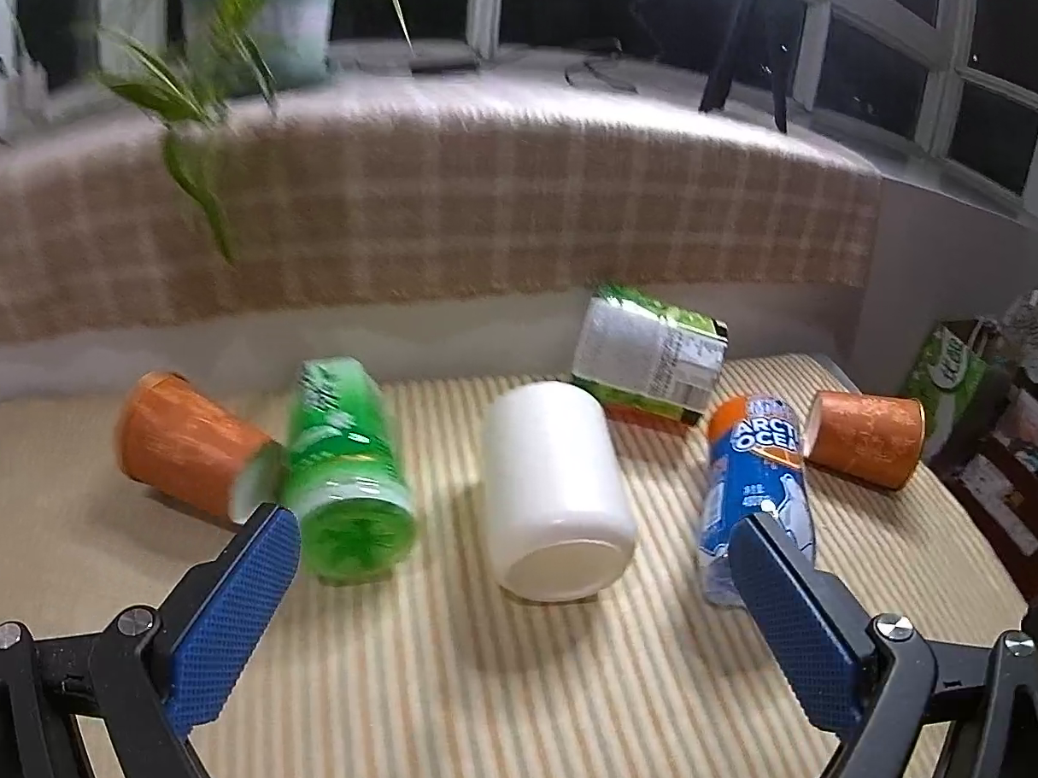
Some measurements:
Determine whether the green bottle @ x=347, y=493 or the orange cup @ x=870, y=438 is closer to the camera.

The green bottle

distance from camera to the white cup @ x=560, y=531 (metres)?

0.218 m

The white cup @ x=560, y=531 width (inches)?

2.8 in

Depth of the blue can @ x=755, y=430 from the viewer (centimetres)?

28.5 cm

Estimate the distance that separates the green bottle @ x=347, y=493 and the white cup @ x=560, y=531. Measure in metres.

0.095 m

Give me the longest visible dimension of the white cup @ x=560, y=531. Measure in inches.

4.5 in

